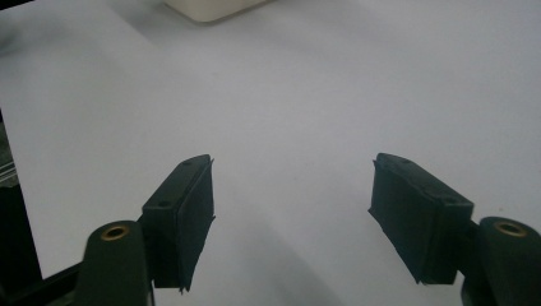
nearer the camera, the point at (323, 168) or the point at (111, 69): point at (323, 168)
true distance the point at (126, 152) to the point at (111, 69) (cm): 12
estimated depth of the point at (189, 245) (cm): 7
the point at (326, 77) z-depth (cm): 24
